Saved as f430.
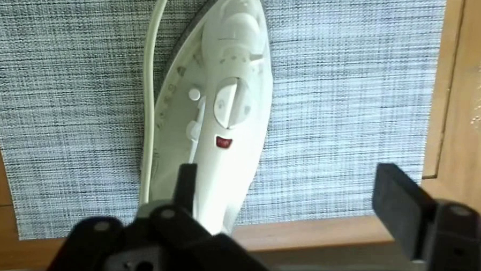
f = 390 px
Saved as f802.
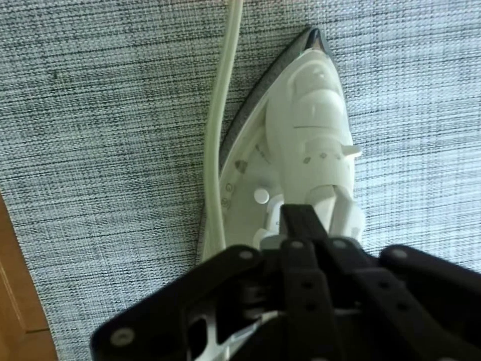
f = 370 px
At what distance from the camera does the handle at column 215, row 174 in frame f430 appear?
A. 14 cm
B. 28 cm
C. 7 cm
B
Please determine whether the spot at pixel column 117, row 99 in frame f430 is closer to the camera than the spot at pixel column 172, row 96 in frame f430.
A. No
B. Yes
A
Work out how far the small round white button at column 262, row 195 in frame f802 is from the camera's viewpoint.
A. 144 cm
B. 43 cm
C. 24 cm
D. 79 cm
C
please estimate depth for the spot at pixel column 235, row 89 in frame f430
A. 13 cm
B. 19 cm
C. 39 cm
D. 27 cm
D
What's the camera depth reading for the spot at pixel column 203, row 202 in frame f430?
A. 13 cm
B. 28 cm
B
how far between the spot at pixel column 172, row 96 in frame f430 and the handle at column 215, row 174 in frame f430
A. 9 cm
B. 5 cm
A
